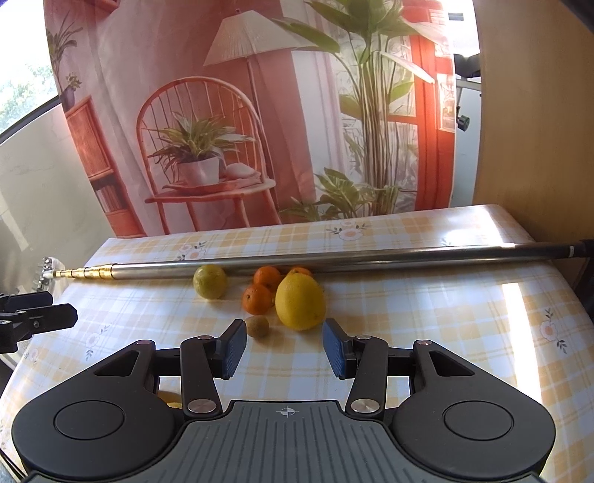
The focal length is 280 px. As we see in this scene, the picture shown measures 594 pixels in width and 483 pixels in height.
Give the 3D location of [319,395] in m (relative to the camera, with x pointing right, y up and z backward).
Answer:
(0.032, -0.129, -0.242)

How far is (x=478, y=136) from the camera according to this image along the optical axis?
0.666 metres

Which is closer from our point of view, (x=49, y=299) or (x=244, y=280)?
(x=49, y=299)

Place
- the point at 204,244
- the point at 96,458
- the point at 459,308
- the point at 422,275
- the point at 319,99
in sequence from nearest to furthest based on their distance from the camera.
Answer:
1. the point at 96,458
2. the point at 459,308
3. the point at 422,275
4. the point at 204,244
5. the point at 319,99

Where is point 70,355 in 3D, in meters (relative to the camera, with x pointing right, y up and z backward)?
(-0.340, -0.150, -0.324)

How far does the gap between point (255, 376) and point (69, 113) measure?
3.505ft

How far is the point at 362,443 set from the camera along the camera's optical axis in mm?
44

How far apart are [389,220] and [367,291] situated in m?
0.177

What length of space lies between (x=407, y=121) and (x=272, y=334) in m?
0.575

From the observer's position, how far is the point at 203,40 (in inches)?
20.04

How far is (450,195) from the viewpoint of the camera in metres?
0.643

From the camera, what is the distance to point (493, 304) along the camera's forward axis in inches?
10.50

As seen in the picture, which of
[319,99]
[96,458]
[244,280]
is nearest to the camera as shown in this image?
[96,458]

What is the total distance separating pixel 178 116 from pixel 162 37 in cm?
24.8

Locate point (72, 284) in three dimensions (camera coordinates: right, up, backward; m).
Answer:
(-0.467, -0.052, -0.480)

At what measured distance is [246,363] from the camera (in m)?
0.287

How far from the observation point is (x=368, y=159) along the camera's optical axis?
2.150ft

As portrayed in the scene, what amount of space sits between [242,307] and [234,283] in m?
0.049

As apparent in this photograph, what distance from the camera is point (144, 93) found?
0.620 m

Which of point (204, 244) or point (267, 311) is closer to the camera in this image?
point (267, 311)

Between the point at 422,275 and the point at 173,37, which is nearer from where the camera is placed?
the point at 422,275

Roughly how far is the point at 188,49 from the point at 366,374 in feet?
2.557

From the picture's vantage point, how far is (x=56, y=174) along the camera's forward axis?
915 millimetres
